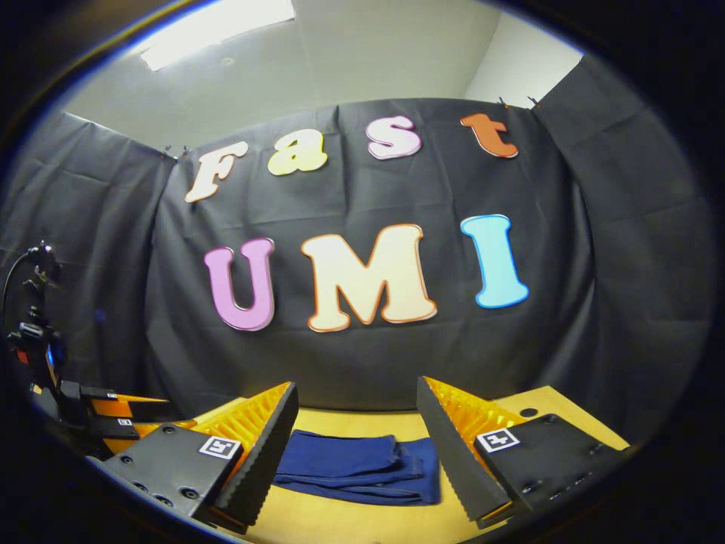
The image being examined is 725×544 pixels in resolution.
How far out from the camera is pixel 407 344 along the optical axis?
65.9 centimetres

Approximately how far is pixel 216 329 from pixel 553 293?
3.819 feet

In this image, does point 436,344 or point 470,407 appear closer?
point 470,407

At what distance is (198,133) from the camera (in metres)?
1.058

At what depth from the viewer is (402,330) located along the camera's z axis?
2.184 feet

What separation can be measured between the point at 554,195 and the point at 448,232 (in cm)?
47.7

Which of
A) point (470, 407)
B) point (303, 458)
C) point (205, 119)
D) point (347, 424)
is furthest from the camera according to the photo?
point (205, 119)

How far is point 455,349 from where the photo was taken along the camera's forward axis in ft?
2.076

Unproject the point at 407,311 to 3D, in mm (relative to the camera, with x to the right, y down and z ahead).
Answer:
(128, 127, 670)

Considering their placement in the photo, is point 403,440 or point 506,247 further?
point 506,247

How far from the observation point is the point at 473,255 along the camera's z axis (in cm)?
67.0

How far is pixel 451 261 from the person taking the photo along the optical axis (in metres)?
0.681

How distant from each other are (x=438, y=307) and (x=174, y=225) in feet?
3.724

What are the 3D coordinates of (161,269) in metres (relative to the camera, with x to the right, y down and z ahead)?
(-0.900, -0.021, 0.803)

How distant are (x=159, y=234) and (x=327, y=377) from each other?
3.431 feet

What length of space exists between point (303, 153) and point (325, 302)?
670mm

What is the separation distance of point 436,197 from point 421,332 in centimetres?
48.4

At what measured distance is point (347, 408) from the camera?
0.704 m

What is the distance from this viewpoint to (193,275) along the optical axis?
0.771 m

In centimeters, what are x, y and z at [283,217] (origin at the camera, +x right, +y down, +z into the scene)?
(-27.0, -21.5, 78.1)

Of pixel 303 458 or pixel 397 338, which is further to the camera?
pixel 397 338

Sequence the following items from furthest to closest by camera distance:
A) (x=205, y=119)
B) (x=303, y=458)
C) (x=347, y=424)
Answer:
1. (x=205, y=119)
2. (x=347, y=424)
3. (x=303, y=458)

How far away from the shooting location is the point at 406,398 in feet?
2.160
